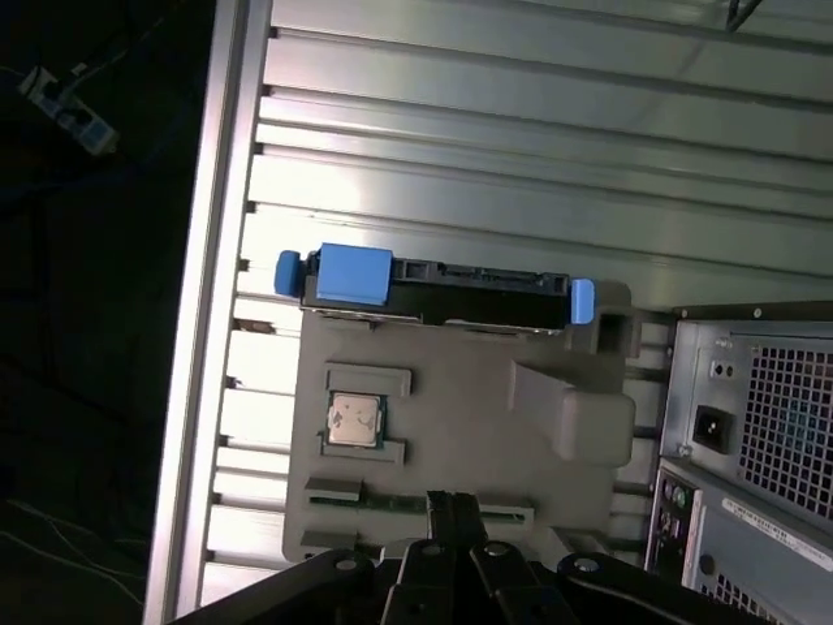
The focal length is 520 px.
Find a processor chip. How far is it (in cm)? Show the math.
Position in the image: (354, 417)
Edge pixels: (328, 418), (380, 421)
Size in the image = √((380 - 328)² + (421 - 418)²) = 52 px
True size ≈ 3.4 cm
Distance = focal length · true size / size in the image = 520 · 3.4 / 52 = 34.0 cm
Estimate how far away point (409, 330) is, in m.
0.340
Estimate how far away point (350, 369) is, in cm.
33.0
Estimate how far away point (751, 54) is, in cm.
35.1
